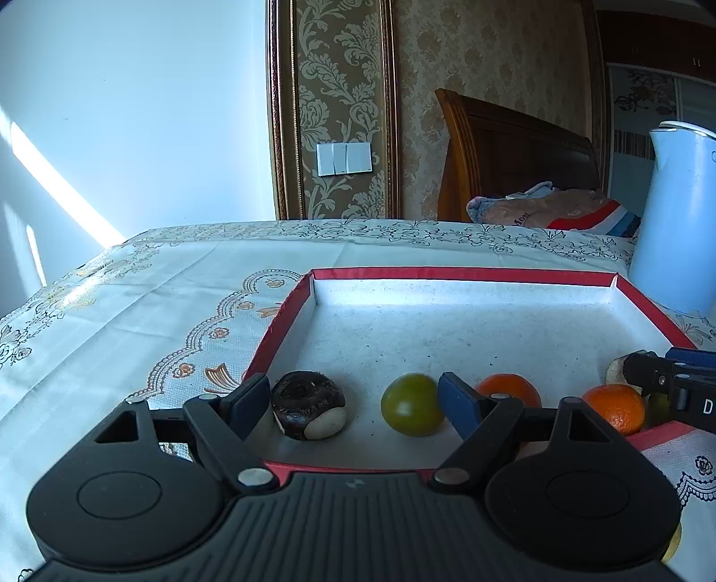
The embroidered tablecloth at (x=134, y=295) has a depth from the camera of 13.5 in.
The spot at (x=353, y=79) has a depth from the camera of 32.0 in.
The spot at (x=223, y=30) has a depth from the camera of 23.7 in.
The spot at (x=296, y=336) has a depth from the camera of 9.7 in.
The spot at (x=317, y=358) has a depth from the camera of 9.4 in.
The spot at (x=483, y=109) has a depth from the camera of 44.4 in.
